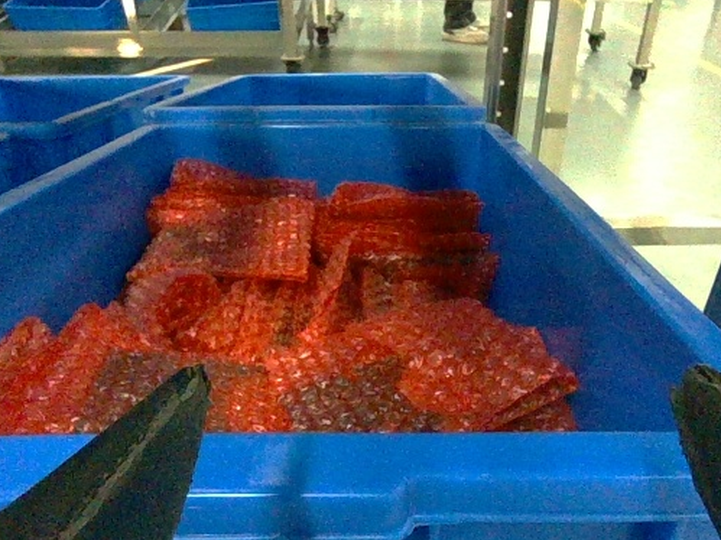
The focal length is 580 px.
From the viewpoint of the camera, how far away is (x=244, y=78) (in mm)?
974

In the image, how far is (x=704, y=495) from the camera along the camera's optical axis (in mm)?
92

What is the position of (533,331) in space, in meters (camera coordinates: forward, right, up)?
(0.335, 0.101, -0.036)

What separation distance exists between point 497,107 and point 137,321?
650 mm

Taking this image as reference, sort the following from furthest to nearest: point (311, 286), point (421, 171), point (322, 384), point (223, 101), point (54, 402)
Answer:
1. point (223, 101)
2. point (421, 171)
3. point (311, 286)
4. point (322, 384)
5. point (54, 402)

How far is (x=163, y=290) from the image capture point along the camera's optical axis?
0.388m

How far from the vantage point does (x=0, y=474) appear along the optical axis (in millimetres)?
148

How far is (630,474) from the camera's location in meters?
0.143

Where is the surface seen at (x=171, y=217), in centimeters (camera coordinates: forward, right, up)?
(51.9, -16.7, 4.7)

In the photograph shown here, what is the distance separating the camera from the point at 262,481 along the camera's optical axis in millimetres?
144

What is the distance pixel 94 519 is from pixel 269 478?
0.077m

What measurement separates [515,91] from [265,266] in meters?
0.560

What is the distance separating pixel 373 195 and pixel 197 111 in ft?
0.709

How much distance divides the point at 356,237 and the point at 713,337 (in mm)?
308

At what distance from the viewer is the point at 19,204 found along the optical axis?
35.5 cm

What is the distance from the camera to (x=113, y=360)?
0.303 metres

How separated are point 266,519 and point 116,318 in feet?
0.803

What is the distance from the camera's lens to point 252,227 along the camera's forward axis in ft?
1.611

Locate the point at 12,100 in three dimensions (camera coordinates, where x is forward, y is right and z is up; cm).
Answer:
(101.4, -60.0, 29.4)

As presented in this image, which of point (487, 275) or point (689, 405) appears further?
point (487, 275)

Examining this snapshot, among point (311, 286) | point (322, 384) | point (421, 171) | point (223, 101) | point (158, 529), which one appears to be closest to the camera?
point (158, 529)

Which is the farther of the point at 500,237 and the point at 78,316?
the point at 500,237

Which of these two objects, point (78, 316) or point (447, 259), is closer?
point (78, 316)
